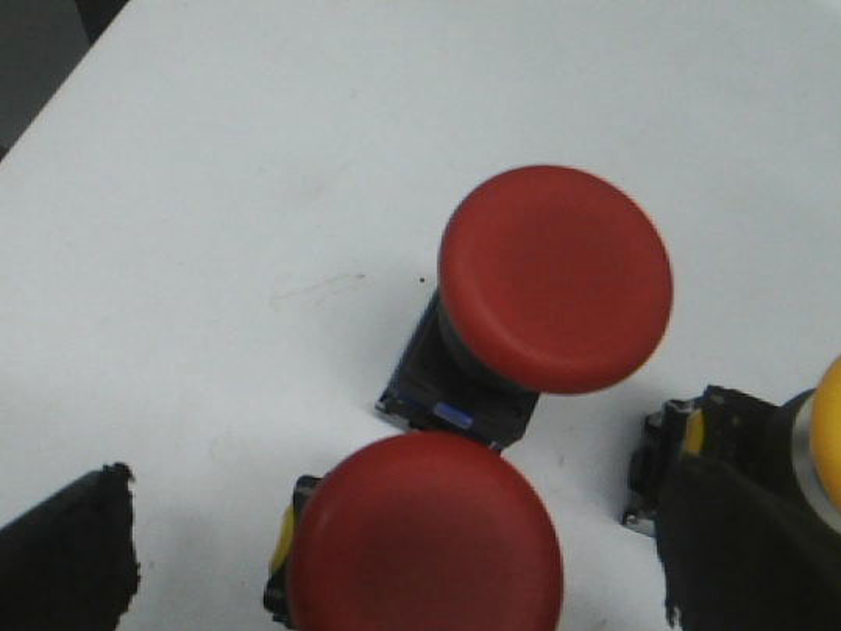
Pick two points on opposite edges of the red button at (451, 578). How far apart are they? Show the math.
Physical span ≈ 3.8 cm
Endpoints: (289, 578), (562, 578)
Span in pixels = 562 - 289 = 273 px
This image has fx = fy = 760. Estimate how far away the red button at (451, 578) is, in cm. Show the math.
Distance from the camera = focal length · physical span / span in pixels = 760 · 3.8 / 273 = 10.6 cm
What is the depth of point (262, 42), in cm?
21.2
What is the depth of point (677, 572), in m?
0.10
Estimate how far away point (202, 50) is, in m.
0.21
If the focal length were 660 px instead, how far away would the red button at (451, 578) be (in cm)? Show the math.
Distance from the camera = focal length · physical span / span in pixels = 660 · 3.8 / 273 = 9.2 cm
